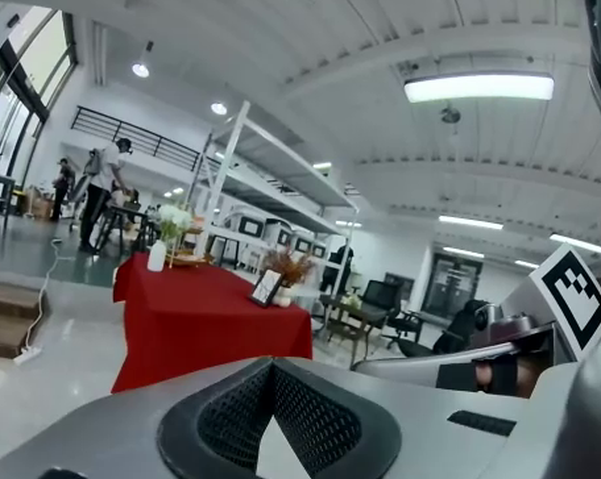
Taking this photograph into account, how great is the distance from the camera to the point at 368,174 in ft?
11.831

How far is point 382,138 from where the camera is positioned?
104.79 inches

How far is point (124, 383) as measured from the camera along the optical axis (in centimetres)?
29.8

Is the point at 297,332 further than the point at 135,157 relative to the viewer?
No

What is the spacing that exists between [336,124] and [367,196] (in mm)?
1841

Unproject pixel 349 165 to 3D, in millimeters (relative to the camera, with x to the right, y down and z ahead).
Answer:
(864, -1282, 3399)

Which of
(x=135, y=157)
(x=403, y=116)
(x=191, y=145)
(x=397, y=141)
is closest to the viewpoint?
(x=403, y=116)

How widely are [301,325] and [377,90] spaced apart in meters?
2.369

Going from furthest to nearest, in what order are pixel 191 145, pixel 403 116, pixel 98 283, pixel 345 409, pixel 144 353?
pixel 191 145 > pixel 403 116 > pixel 98 283 > pixel 144 353 > pixel 345 409

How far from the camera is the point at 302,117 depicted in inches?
97.29

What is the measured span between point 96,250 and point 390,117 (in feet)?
13.466

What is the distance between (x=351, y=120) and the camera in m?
2.474

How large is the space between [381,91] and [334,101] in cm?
57.5

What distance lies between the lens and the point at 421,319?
198.2cm

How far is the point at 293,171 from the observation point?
206.7 centimetres

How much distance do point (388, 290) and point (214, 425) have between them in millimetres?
3246

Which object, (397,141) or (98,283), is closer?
(98,283)

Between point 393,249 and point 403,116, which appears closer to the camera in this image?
point 403,116

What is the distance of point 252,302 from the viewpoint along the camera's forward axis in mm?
705

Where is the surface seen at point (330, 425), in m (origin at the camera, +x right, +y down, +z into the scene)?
(0.014, 0.068, 0.056)

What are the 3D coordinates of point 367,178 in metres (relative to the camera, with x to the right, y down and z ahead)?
(1.288, -1.181, 3.804)

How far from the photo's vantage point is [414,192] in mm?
3806

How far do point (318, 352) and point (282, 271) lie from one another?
69.69 inches
